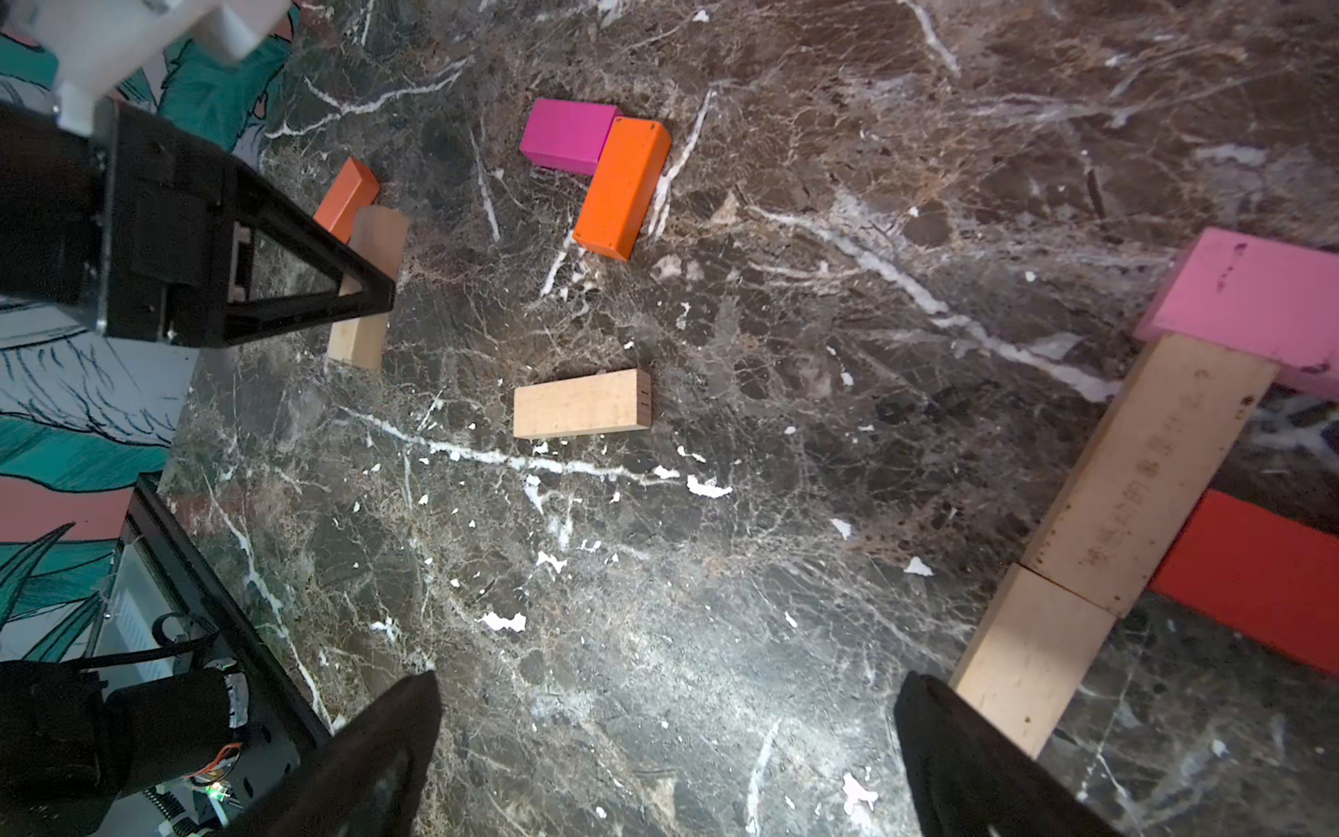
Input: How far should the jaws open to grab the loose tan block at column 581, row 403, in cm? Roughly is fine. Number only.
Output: 3
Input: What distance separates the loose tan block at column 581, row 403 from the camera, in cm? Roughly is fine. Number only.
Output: 23
